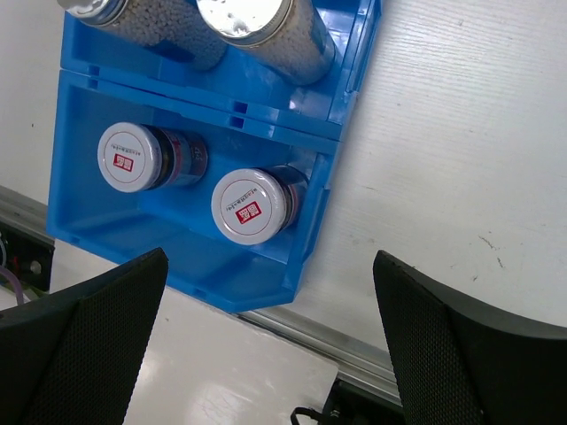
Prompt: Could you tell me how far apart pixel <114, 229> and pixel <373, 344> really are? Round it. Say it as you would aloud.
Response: twenty-nine centimetres

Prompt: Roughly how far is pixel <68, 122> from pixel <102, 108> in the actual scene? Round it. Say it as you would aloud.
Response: four centimetres

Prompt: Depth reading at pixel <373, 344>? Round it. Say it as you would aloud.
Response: thirty-six centimetres

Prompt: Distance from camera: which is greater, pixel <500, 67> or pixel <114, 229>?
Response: pixel <114, 229>

